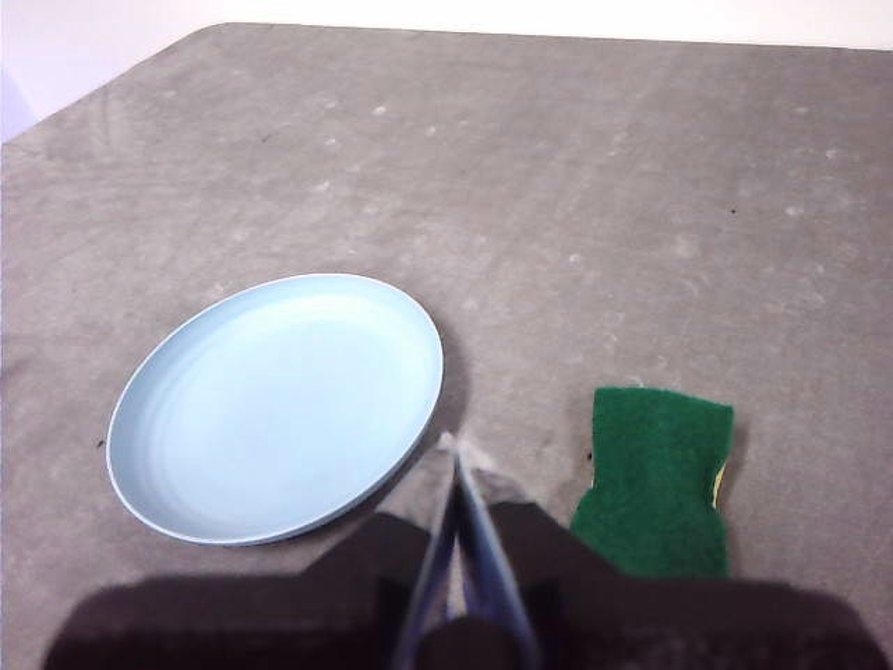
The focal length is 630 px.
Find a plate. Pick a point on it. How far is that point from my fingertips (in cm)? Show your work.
Where the fingertips would meet: at (456, 454), depth ≈ 13.4 cm
Plate: at (271, 412), depth ≈ 39.0 cm
Ahead = object depth - fingertip depth = 39.0 - 13.4 = 25.6 cm
Right of the fingertips ≈ -11.5 cm
Down from the fingertips ≈ 2.3 cm
Total distance = √(ahead² + right² + down²) = √(25.6² + (-11.5)² + 2.3²) = 28.2 cm
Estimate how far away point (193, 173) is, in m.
0.628
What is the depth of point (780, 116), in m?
0.542
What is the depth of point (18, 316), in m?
0.506
